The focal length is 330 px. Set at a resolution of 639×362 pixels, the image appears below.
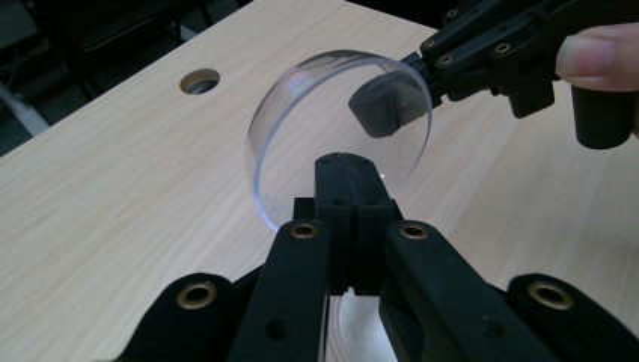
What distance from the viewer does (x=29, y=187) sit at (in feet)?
1.04

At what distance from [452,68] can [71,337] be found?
0.30m

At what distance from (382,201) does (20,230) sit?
1.159 ft

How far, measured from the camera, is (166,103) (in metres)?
0.38

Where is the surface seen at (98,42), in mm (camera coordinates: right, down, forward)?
(-582, -365, 855)

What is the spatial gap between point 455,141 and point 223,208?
0.23m

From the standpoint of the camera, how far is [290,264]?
0.06m

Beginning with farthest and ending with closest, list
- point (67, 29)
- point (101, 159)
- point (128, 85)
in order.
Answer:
point (67, 29), point (128, 85), point (101, 159)

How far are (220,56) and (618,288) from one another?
46.1 cm

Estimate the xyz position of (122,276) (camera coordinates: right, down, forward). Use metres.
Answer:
(-0.157, 0.076, 0.259)

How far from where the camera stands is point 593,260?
0.24 meters

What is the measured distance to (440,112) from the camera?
0.34m

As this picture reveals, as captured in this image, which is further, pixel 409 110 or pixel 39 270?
pixel 39 270

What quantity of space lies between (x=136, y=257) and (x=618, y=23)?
1.077ft

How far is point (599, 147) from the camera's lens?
0.607ft

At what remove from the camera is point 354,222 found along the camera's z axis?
0.09 m

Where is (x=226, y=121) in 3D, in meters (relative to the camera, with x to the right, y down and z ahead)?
(-0.100, -0.065, 0.354)

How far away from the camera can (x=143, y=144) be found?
342 millimetres

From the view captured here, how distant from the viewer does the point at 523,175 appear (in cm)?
29.3

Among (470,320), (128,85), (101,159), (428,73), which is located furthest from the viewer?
(128,85)

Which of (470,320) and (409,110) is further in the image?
(409,110)

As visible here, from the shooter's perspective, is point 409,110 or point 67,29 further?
point 67,29

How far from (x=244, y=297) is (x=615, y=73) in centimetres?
15.7
